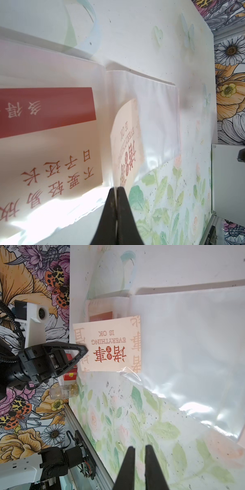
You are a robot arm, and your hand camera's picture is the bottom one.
<question>From the camera's point of view, how much farther is the spot at pixel column 139, row 384 than the spot at pixel column 188, row 292? Roughly is fine. Reply in plain English.</question>
<answer>That's about 9 centimetres.</answer>
<question>i need the depth for the small bottle near column 64, row 391
Roughly is fine. Reply in plain English.</question>
<answer>56 centimetres from the camera.</answer>
<question>How far does the spot at pixel column 127, row 280 lie from the point of view of this shot? Roughly is fine. Reply in plain English.</question>
<answer>The camera is 29 centimetres from the spot at pixel column 127, row 280.</answer>
<question>Range to the spot at pixel column 243, row 387? Roughly is fine. Reply in plain English.</question>
<answer>It's 13 centimetres away.</answer>
<question>Which is further into the scene, the spot at pixel column 228, row 329 or the spot at pixel column 77, row 459? Reply in plain English.</question>
<answer>The spot at pixel column 77, row 459, it's more distant.</answer>
